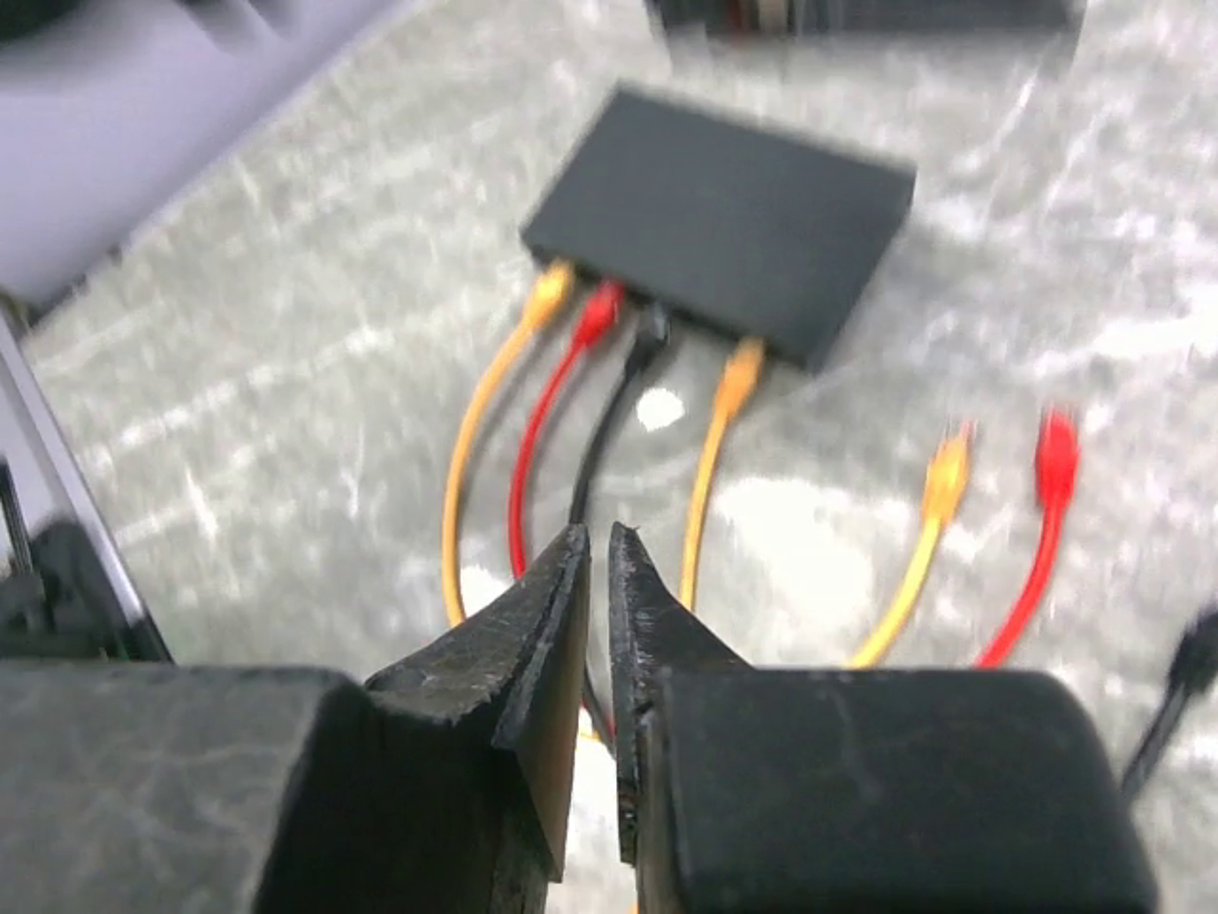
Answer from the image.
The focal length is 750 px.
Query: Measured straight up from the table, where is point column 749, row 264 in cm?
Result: 2.4 cm
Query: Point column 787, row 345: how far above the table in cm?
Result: 2.4 cm
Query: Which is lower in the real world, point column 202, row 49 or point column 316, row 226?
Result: point column 316, row 226
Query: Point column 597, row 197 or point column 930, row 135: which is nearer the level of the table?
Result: point column 930, row 135
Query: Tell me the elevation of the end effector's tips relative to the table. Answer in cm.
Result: 17.5 cm
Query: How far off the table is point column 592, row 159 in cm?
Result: 2.3 cm
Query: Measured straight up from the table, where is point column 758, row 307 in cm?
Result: 2.5 cm
